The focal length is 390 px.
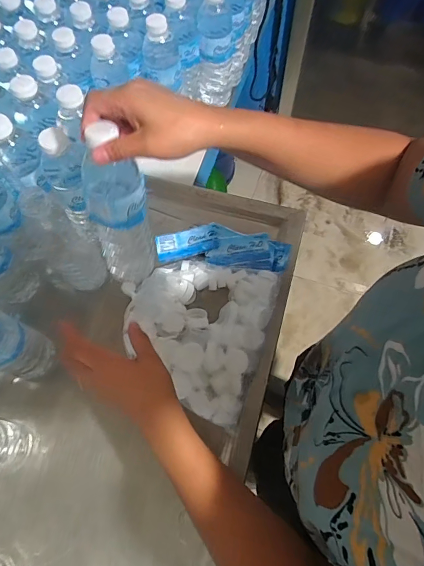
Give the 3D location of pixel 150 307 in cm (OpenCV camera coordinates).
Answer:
(-8.7, 3.5, 54.3)

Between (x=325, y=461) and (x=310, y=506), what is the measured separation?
4.2 cm

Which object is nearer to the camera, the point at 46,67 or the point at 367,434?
the point at 367,434

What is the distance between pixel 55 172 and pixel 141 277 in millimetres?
183

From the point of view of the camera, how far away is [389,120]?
1997 millimetres

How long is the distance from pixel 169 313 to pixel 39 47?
1.509 feet

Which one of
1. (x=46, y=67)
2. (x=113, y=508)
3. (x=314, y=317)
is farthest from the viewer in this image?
(x=314, y=317)

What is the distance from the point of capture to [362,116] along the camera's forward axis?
203.2 centimetres

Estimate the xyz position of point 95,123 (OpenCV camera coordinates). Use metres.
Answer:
(-0.110, -0.151, 0.366)

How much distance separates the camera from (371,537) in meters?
0.25

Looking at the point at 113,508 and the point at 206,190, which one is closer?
the point at 113,508

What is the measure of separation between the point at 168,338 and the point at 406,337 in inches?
12.48

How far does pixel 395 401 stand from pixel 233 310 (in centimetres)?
28.4

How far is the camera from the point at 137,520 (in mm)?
468

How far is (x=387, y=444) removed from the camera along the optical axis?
267 mm

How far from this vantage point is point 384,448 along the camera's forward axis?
26.7 centimetres

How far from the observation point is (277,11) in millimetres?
1122

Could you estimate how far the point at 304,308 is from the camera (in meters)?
1.45

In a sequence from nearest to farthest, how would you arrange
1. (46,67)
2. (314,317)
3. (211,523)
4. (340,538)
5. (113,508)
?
(340,538) → (211,523) → (113,508) → (46,67) → (314,317)

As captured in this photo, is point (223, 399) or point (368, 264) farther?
point (368, 264)

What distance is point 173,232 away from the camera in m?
0.62

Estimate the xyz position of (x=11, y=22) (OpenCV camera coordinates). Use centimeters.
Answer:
(-33.1, -43.0, 63.5)

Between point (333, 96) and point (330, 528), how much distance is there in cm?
213.0
